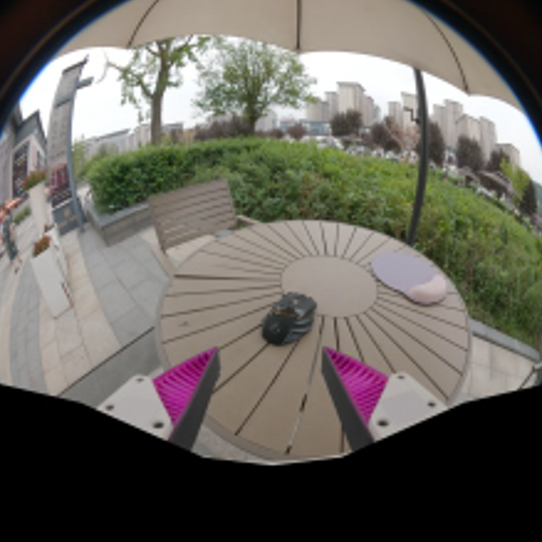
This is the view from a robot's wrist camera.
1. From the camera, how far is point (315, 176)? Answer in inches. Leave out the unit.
82.3
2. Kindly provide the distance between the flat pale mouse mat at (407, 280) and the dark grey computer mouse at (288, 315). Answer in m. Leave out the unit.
0.365
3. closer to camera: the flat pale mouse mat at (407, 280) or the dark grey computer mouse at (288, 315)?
dark grey computer mouse
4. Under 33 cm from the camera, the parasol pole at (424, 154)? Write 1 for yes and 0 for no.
0
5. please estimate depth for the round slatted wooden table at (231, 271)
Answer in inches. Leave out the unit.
21.9
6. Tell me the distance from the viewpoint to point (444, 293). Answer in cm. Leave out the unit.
44.2
